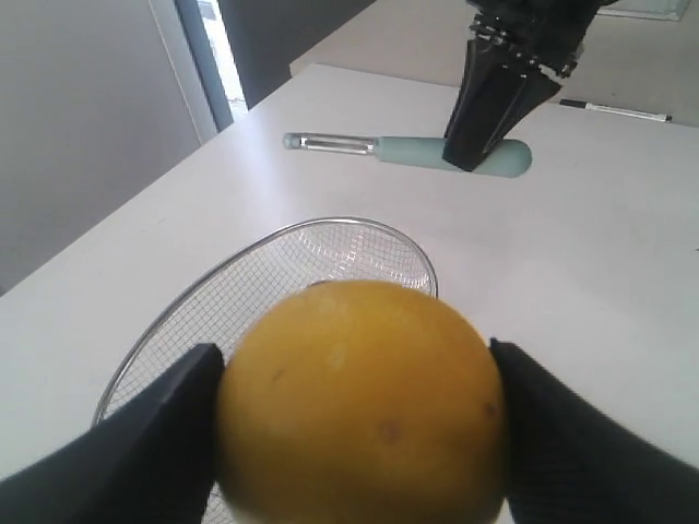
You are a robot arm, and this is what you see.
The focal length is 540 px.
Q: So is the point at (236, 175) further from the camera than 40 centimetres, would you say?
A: yes
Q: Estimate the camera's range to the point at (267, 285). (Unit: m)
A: 0.526
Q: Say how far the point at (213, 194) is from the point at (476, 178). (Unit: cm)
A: 34.4
